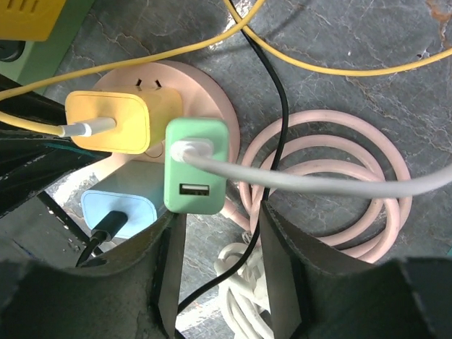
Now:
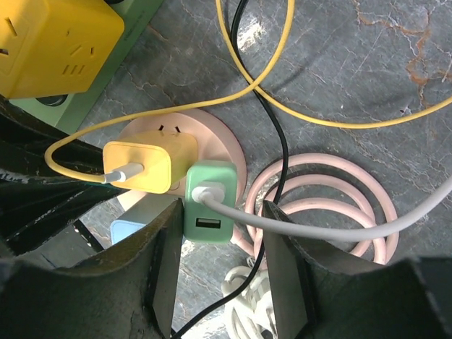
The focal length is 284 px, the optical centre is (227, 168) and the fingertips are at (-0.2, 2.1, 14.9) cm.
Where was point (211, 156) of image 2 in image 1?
[198, 115]
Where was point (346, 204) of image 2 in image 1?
[355, 166]
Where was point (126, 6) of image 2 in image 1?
out of view
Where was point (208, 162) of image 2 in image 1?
[193, 117]
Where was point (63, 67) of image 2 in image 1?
out of view
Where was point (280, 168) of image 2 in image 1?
[278, 129]
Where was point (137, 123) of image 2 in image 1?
[109, 78]
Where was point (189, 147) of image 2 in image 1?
[171, 102]
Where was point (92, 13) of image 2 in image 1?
out of view
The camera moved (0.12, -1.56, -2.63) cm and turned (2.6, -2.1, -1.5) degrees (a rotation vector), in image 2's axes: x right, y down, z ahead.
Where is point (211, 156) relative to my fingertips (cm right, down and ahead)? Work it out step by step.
Match in image 1: (198, 115)
Lens distortion: small
Corrected for the turn = (198, 115) rotated by (-2.6, 2.1, 1.5) degrees = (210, 128)
Parallax in y = 128 - 156 = -28 px
Pixels from centre = 128 - 168 = -40 px
Depth = (focal length × move down - pixels from centre × move ahead) / parallax = (284 × (-1.56) - (-40) × (-2.63)) / (-28) = (-443.04 - 105.2) / (-28) = -548.24 / (-28) = 19.6 cm
Right of the camera = (x - centre x) × depth / focal length = (211 - 227) × 19.6 / 284 = -1.1 cm
Down from the camera = (y - centre y) × depth / focal length = (156 - 168) × 19.6 / 284 = -0.8 cm
Offset = (right, down, depth) - fingertips = (-1.1, -0.8, 19.6) - (-0.2, 2.1, 14.9) = (-0.9, -2.9, 4.7) cm
Between the fingers? no
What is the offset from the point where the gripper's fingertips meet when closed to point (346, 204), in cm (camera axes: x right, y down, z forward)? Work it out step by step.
Match in image 1: (355, 166)
Lens distortion: small
Corrected for the turn = (355, 166) rotated by (-2.6, 2.1, 1.5) degrees = (368, 183)
Parallax in x = 368 - 346 = 22 px
Pixels from centre = 368 - 227 = 141 px
Depth = (focal length × move right - pixels from centre × move ahead) / parallax = (284 × 0.12 - 141 × (-2.63)) / 22 = (34.08 - (-370.83)) / 22 = 404.91 / 22 = 18.4 cm
Right of the camera = (x - centre x) × depth / focal length = (346 - 227) × 18.4 / 284 = 7.7 cm
Down from the camera = (y - centre y) × depth / focal length = (204 - 168) × 18.4 / 284 = 2.3 cm
Offset = (right, down, depth) - fingertips = (7.7, 2.3, 18.4) - (-0.2, 2.1, 14.9) = (7.9, 0.2, 3.5) cm
Between the fingers? no
